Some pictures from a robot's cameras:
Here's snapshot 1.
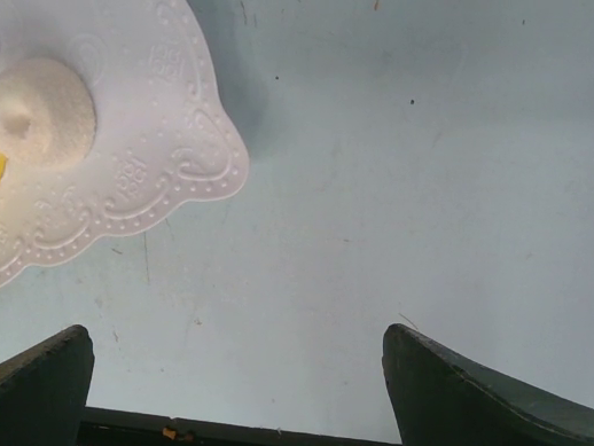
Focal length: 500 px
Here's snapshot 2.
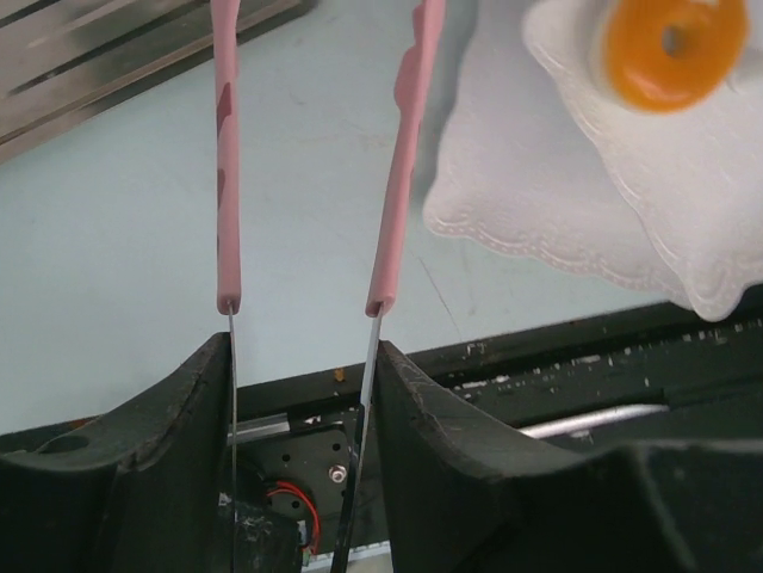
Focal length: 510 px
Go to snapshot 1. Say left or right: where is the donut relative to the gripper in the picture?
left

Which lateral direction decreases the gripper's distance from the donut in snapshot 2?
right

